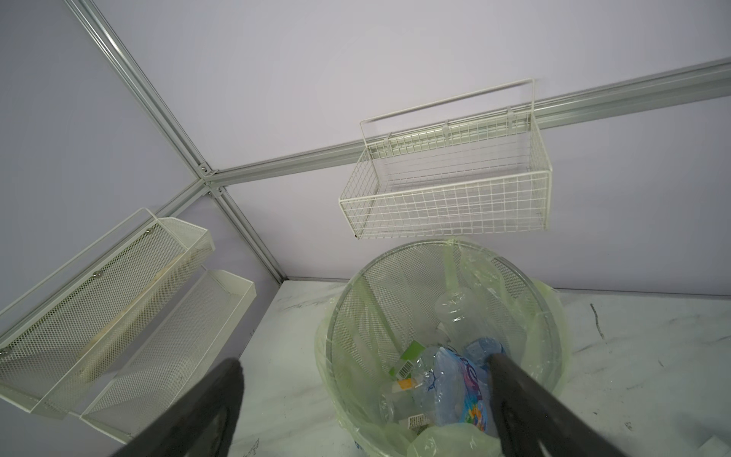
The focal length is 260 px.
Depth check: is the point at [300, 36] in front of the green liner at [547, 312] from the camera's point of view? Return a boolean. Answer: false
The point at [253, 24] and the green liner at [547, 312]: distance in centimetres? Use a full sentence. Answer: distance from the point at [253, 24] to the green liner at [547, 312] is roughly 57.0 cm
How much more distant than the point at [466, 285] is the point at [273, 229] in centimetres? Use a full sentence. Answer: The depth of the point at [273, 229] exceeds that of the point at [466, 285] by 38.2 cm.
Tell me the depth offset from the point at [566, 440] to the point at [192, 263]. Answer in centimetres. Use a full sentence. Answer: The depth of the point at [192, 263] exceeds that of the point at [566, 440] by 47.0 cm.
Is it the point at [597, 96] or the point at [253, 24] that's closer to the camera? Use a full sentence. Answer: Of the point at [597, 96] and the point at [253, 24], the lower depth value goes to the point at [597, 96].
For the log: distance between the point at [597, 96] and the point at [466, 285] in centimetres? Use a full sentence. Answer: The actual distance between the point at [597, 96] and the point at [466, 285] is close to 29.4 cm.
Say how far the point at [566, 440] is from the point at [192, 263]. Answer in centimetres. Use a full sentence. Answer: The vector from the point at [566, 440] to the point at [192, 263] has a length of 61.3 cm.
